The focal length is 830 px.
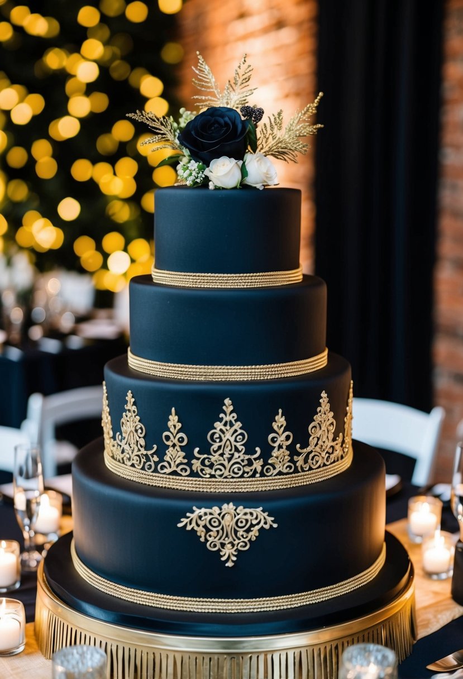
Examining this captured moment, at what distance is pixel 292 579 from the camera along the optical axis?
174cm

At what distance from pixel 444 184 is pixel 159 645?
3281 millimetres

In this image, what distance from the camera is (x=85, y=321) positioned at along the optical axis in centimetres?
557

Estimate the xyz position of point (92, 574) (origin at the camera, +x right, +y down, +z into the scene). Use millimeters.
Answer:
(-308, 522, 1847)

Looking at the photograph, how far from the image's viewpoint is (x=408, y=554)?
82.7 inches

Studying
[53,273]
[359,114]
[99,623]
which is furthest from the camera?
[53,273]

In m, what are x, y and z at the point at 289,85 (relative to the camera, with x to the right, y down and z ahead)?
(0.36, -1.61, 5.28)

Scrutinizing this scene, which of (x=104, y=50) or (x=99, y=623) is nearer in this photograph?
(x=99, y=623)

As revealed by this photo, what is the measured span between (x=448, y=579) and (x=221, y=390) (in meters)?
0.88

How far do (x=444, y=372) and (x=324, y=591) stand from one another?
2.89m

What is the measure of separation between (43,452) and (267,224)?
5.83 ft

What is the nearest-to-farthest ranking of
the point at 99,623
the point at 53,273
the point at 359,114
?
the point at 99,623, the point at 359,114, the point at 53,273

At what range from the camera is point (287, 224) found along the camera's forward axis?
1.86 metres

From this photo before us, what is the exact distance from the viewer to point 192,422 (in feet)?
5.74

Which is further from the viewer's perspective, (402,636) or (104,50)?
(104,50)

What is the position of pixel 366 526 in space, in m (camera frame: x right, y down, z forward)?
(0.30, 0.42, 1.85)

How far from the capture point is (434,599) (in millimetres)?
2047

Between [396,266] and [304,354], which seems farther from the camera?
[396,266]

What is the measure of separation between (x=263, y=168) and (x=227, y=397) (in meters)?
0.50

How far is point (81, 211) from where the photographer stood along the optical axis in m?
6.66

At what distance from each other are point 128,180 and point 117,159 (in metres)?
0.20

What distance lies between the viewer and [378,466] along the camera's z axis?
1.95 m

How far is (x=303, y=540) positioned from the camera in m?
1.74
